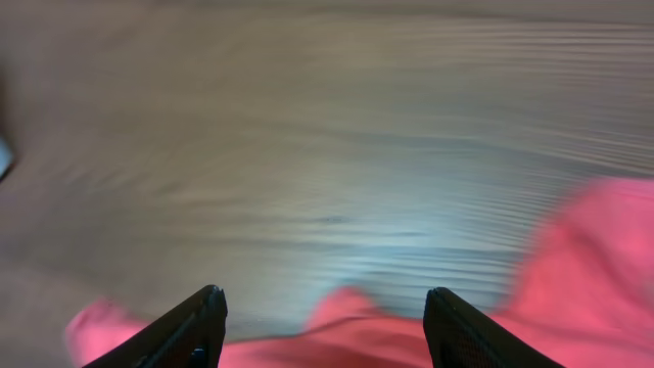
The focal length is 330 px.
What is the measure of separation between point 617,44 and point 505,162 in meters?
0.172

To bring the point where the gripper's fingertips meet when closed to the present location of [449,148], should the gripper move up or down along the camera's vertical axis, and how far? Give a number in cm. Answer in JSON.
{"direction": "up", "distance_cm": 6.8}

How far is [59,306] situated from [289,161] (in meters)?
0.276

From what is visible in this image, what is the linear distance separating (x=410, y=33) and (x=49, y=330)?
1.601 ft

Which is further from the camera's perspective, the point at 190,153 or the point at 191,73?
the point at 191,73

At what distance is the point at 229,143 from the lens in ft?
1.189

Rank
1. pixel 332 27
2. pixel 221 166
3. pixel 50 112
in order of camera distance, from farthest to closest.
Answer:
pixel 50 112 > pixel 332 27 > pixel 221 166

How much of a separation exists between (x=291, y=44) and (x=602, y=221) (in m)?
0.358

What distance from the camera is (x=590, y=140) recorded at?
30.3 cm

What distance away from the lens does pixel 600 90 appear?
31.7 centimetres

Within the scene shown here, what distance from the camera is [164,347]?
0.201 feet

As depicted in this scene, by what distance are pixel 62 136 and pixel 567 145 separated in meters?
0.556

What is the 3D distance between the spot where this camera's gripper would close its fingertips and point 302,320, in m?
0.217

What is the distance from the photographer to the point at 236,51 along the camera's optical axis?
0.403m

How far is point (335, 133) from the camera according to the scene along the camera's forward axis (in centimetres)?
34.7

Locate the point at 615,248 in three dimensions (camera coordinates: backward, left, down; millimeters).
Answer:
(-272, -242, 55)

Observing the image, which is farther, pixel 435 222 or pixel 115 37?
pixel 115 37

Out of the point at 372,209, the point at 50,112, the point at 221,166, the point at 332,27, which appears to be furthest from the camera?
the point at 50,112

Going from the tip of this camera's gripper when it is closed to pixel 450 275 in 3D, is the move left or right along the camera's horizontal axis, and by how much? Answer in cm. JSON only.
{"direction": "right", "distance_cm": 10.9}

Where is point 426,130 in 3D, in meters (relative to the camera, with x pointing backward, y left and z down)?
(-0.332, -0.103, -0.052)

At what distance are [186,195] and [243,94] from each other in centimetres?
13.0

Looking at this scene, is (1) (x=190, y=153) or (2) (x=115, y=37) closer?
(1) (x=190, y=153)

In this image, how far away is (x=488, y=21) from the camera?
360mm

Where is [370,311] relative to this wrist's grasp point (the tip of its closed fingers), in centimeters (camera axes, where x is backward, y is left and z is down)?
(-19.2, -4.0, 7.7)

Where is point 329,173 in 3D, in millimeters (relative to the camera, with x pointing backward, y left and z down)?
(-333, -6, -9)

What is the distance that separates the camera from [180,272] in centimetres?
32.5

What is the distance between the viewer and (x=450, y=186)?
12.22 inches
